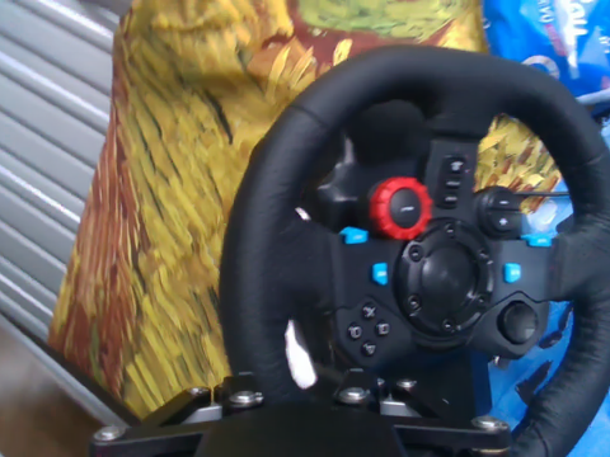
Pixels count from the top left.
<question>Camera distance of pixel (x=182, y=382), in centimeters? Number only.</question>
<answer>62.6</answer>
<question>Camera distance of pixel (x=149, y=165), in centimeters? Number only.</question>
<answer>61.3</answer>
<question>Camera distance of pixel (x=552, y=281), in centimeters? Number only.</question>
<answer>36.8</answer>
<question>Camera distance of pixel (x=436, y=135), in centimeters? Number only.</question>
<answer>33.4</answer>
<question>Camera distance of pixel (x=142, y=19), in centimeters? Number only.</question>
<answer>56.6</answer>
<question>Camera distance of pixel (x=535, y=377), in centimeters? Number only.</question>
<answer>48.0</answer>
